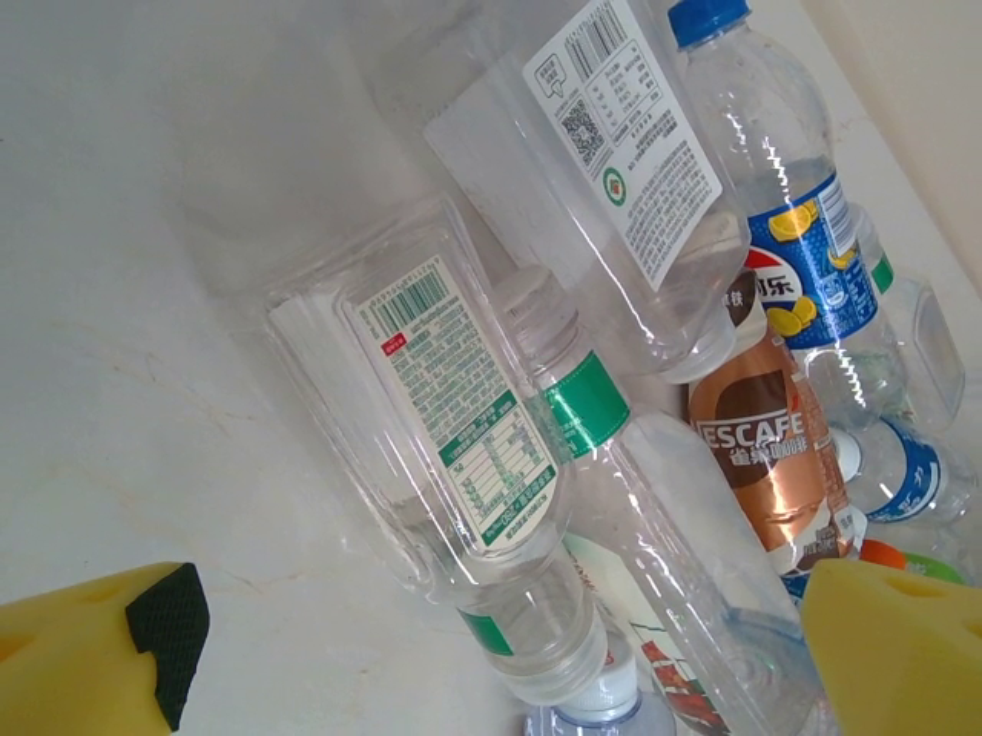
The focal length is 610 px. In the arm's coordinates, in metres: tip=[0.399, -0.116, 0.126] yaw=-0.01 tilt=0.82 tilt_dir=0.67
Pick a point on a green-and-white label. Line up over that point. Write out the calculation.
Green-and-white label: pixel (496, 459)
Going straight down, the gripper lands at: (268, 497)
Gap right in the picture: about 0.038 m
Gap up in the picture: about 0.013 m
Picture right, in the arm's axes = (cos(yaw), sin(yaw)) = (cos(-0.01), sin(-0.01)) = (1.000, -0.010)
Picture up, in the arm's axes = (-sin(yaw), cos(yaw)) = (0.010, 1.000)
Move = gap right * picture right + gap up * picture up = 0.038 * (1.000, -0.010) + 0.013 * (0.010, 1.000) = (0.038, 0.013) m
Goal = tip + move = (0.399, -0.116) + (0.038, 0.013) = (0.437, -0.103) m
Length of the move = sqrt(0.038^2 + 0.013^2) = 0.040 m
Lined up already (within 0.02 m)? 0.040 >= 0.02, so no
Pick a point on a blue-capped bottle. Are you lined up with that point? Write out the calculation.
Blue-capped bottle: pixel (758, 103)
Going straight down, the gripper lands at: (268, 497)
Gap right in the picture: about 0.195 m
Gap up in the picture: about 0.155 m
Picture right, in the arm's axes = (cos(yaw), sin(yaw)) = (cos(-0.01), sin(-0.01)) = (1.000, -0.010)
Picture up, in the arm's axes = (-sin(yaw), cos(yaw)) = (0.010, 1.000)
Move = gap right * picture right + gap up * picture up = 0.195 * (1.000, -0.010) + 0.155 * (0.010, 1.000) = (0.197, 0.153) m
Goal = tip + move = (0.399, -0.116) + (0.197, 0.153) = (0.596, 0.037) m
Length of the move = sqrt(0.197^2 + 0.153^2) = 0.249 m
Lined up (within 0.02 m)? 0.249 >= 0.02, so no
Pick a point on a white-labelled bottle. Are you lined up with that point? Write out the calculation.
White-labelled bottle: pixel (906, 476)
Going straight down, the gripper lands at: (268, 497)
Gap right in the picture: about 0.312 m
Gap up in the picture: about -0.019 m (measured parallel to the ground, though from here the point appears above the landing spot)
Picture right, in the arm's axes = (cos(yaw), sin(yaw)) = (cos(-0.01), sin(-0.01)) = (1.000, -0.010)
Picture up, in the arm's axes = (-sin(yaw), cos(yaw)) = (0.010, 1.000)
Move = gap right * picture right + gap up * picture up = 0.312 * (1.000, -0.010) + (-0.019) * (0.010, 1.000) = (0.312, -0.022) m
Goal = tip + move = (0.399, -0.116) + (0.312, -0.022) = (0.711, -0.138) m
Length of the move = sqrt(0.312^2 + (-0.022)^2) = 0.313 m
Lined up (within 0.02 m)? 0.313 >= 0.02, so no
